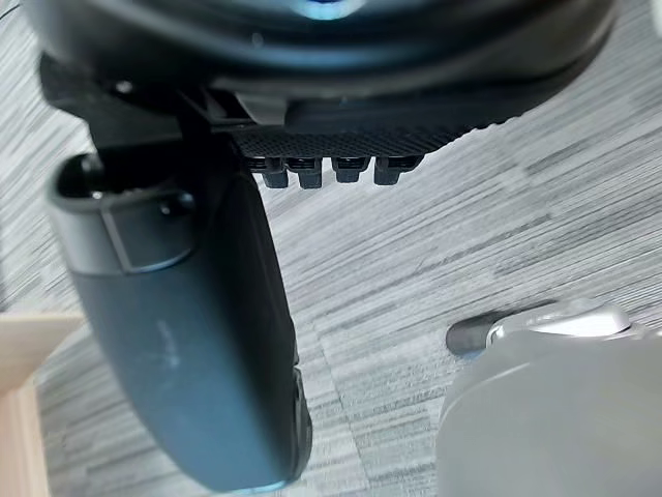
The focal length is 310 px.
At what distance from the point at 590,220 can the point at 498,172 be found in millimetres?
159

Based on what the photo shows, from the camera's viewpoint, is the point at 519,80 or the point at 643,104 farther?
the point at 643,104

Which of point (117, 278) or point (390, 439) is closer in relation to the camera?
point (117, 278)

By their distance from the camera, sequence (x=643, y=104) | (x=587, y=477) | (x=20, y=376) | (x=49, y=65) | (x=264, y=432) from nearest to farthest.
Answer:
(x=49, y=65)
(x=264, y=432)
(x=587, y=477)
(x=643, y=104)
(x=20, y=376)

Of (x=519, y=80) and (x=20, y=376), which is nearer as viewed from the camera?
(x=519, y=80)

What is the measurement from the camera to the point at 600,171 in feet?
1.645

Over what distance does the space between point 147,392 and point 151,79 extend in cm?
5.7

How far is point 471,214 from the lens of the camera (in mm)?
570

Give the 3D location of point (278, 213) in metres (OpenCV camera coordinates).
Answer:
(-0.135, -0.089, 0.741)

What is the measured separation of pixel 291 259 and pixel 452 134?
0.658 meters

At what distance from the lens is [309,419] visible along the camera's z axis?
10.6 cm

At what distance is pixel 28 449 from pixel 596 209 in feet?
5.294

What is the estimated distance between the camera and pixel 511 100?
55mm

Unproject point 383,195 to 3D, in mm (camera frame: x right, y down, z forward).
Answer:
(96, -115, 641)

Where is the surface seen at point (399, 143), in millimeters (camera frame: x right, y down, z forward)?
(15, -25, 73)

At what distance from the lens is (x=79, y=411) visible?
954 millimetres

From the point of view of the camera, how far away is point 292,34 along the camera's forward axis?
4.1 cm

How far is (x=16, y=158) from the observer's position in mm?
1282

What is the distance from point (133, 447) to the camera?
0.847m

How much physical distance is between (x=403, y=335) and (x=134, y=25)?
0.606 meters

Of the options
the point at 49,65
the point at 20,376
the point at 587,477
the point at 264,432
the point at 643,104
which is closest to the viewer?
the point at 49,65

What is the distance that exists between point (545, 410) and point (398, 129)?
0.158 metres

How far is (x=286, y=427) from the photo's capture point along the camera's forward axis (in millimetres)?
81
